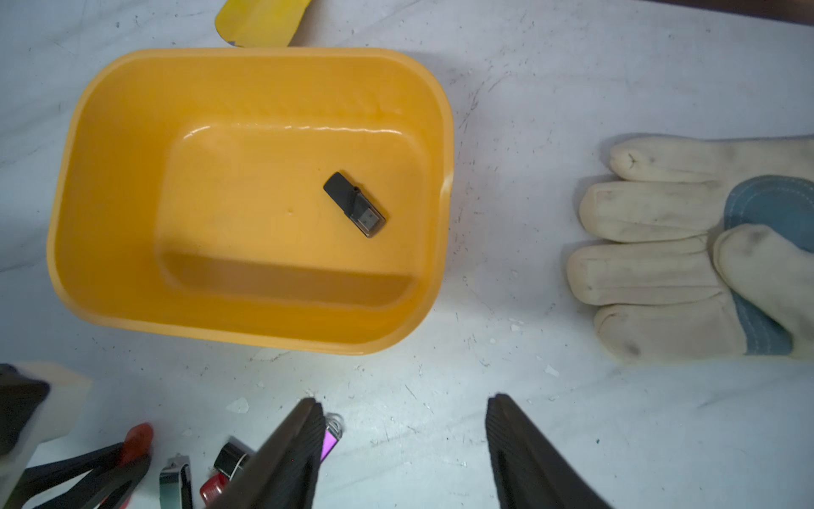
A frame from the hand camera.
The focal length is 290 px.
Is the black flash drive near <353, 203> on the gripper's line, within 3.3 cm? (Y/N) N.
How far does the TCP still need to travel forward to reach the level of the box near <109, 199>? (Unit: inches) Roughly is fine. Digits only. 5
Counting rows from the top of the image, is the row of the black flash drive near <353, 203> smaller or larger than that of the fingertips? Smaller.
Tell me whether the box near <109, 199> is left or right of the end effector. left
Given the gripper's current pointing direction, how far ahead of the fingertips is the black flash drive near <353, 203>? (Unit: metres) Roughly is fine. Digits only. 0.14
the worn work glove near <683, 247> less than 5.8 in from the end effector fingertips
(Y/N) N.
